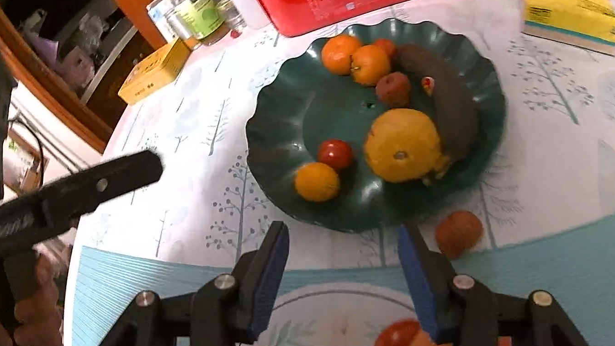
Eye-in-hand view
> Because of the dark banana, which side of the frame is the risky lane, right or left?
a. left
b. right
b. right
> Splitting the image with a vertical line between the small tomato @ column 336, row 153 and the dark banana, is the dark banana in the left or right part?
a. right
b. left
a. right
